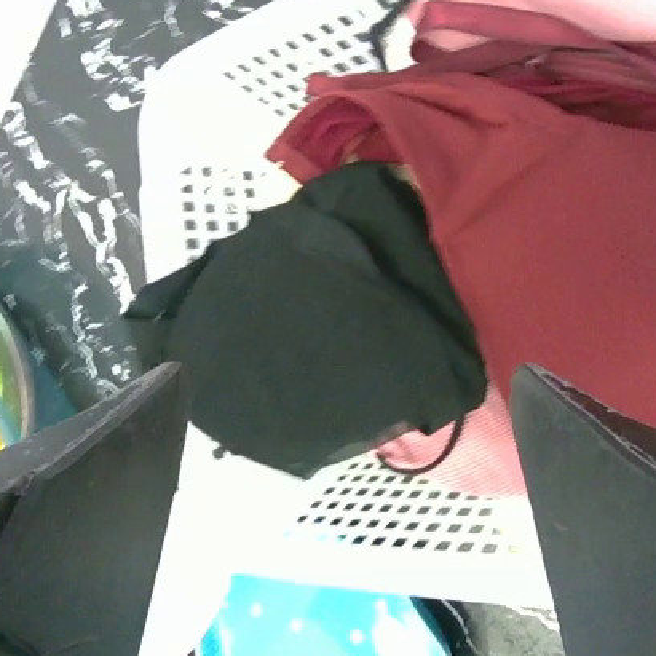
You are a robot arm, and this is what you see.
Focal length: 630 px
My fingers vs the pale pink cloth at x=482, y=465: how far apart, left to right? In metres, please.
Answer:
right by 0.060 m
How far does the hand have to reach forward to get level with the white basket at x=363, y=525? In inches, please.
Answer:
1.0 in
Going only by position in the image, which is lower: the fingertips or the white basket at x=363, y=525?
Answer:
the white basket at x=363, y=525
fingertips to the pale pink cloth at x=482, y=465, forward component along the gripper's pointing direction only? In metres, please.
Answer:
0.039 m
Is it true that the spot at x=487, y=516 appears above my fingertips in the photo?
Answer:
no
